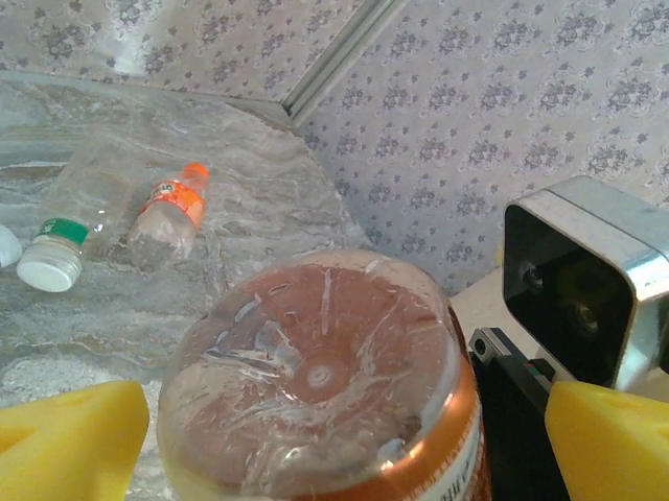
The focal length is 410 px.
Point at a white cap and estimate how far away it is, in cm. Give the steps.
Position in the image: (49, 266)
Edge pixels: (39, 288), (61, 244)
Apparent span = √((61 − 39)² + (288 − 244)²) = 49 px
Actual span ≈ 4.0 cm
Depth = focal length × actual span ÷ apparent span = 410 × 4.0 ÷ 49 = 33.5 cm
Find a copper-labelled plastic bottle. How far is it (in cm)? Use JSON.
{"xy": [252, 416], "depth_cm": 7.6}
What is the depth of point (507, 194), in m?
0.655
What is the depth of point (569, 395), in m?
0.084
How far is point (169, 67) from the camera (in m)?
0.570
